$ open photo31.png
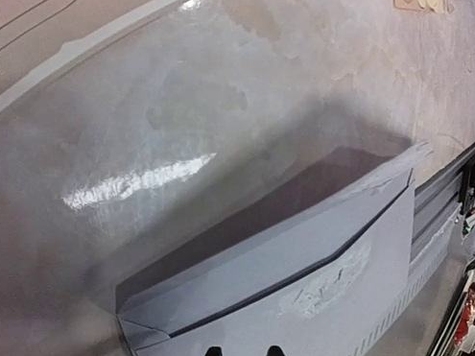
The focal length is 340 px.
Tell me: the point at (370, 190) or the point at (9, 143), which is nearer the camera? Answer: the point at (9, 143)
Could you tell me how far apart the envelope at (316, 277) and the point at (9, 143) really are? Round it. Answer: 0.14 m
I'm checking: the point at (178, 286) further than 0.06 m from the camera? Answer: yes
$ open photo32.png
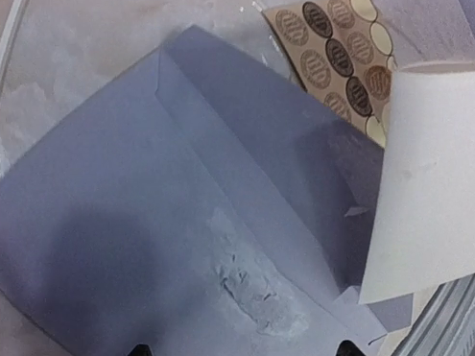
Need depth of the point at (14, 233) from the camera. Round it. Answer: 0.10 m
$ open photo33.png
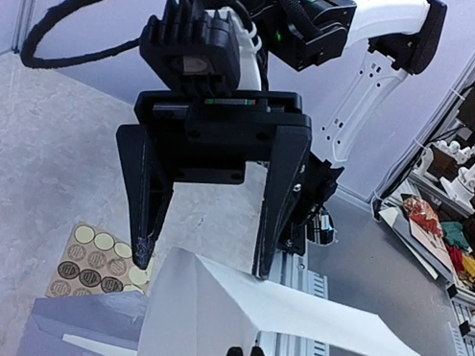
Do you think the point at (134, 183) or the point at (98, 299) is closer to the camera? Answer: the point at (134, 183)
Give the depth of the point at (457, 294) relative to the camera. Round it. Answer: 0.66 m
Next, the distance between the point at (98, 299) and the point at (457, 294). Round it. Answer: 0.77 m
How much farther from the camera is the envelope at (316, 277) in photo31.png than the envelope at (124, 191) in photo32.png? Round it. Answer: 0.03 m
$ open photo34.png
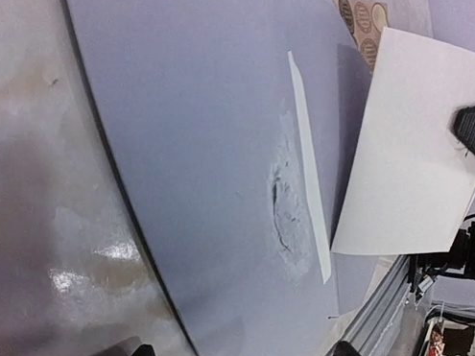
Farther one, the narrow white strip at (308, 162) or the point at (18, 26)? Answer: the narrow white strip at (308, 162)
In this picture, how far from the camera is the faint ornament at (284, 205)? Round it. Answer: 0.15 m
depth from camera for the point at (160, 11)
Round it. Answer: 0.09 m
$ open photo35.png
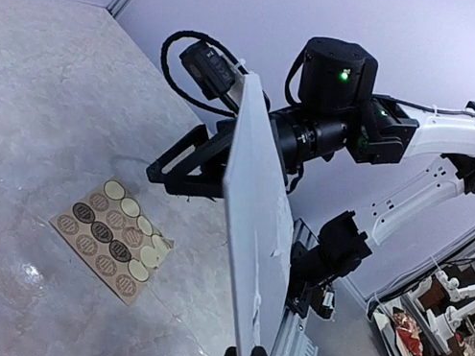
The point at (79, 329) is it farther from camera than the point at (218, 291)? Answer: no
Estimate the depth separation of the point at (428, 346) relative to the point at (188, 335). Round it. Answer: 0.77 m
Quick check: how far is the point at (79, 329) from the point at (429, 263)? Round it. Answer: 0.76 m
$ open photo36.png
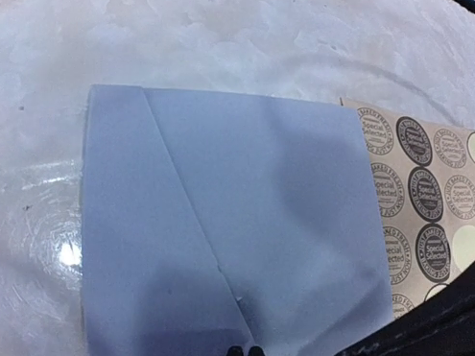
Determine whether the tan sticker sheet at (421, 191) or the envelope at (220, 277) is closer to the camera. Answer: the envelope
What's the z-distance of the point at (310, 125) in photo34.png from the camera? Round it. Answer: 0.17 m
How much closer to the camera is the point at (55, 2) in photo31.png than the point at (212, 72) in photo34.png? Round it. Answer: 0.05 m
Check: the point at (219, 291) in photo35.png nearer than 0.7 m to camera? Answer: yes
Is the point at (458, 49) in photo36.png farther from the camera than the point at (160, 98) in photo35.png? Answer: no
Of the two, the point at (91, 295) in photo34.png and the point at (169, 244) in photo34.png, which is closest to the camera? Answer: the point at (91, 295) in photo34.png
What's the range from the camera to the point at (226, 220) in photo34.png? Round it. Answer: 0.12 m
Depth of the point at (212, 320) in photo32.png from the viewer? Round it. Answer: 0.13 m
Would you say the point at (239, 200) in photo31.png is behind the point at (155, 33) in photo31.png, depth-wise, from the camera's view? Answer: yes
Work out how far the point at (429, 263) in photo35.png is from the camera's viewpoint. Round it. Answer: 0.71 m
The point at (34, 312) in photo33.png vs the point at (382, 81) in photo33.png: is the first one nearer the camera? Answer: yes
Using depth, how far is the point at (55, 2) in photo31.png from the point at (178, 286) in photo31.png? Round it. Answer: 0.09 m
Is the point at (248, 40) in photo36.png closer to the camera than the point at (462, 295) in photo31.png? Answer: yes
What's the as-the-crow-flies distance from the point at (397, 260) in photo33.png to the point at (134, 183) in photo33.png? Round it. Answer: 0.68 m
